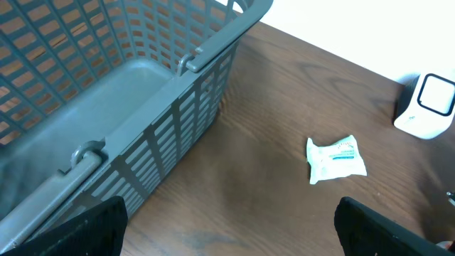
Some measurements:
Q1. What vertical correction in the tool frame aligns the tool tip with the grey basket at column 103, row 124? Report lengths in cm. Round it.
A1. Shift 11 centimetres down.

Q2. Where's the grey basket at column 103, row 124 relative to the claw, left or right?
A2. Left.

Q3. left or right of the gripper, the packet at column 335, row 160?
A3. I'd say right.

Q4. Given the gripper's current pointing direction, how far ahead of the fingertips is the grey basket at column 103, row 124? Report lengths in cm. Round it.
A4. The grey basket at column 103, row 124: 32 centimetres.

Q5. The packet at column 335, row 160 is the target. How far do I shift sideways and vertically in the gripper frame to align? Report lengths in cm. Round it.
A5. Shift 20 centimetres right and 17 centimetres down.

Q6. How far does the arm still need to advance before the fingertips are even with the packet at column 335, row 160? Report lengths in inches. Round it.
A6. 12 inches in the pointing direction.

